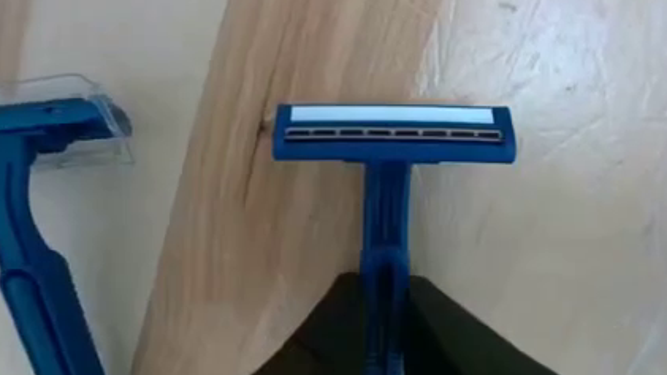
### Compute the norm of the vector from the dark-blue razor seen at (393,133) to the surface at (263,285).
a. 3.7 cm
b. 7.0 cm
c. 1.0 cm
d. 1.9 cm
a

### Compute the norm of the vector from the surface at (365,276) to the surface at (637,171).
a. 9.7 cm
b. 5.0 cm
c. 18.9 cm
b

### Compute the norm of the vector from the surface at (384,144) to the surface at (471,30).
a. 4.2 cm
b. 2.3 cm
b

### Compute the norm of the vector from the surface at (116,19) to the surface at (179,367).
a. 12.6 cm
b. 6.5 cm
b

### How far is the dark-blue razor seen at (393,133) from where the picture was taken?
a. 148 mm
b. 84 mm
b

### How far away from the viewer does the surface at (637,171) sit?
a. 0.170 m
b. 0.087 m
b

